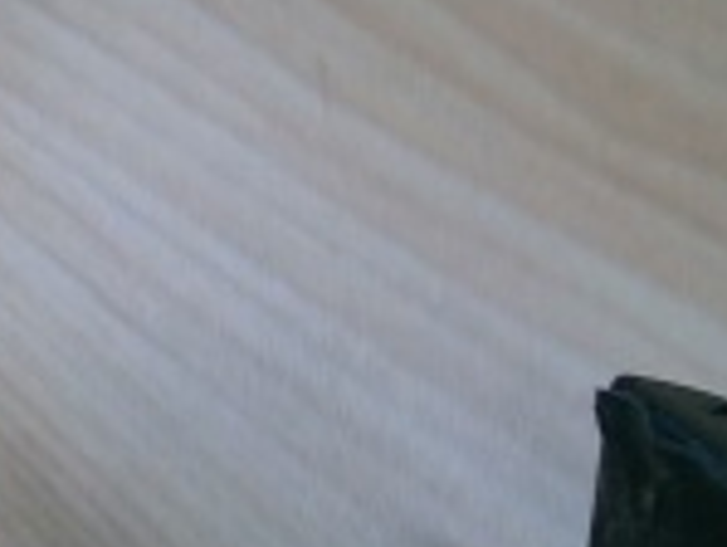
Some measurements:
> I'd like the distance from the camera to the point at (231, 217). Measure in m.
About 0.139 metres.
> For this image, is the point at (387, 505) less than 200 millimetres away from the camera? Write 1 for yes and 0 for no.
1
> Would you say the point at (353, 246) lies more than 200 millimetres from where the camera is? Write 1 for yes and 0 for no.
0
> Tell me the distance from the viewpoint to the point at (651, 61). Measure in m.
About 0.165 metres.
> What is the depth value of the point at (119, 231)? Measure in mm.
About 135 millimetres.
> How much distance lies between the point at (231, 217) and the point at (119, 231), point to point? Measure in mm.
About 15 millimetres.
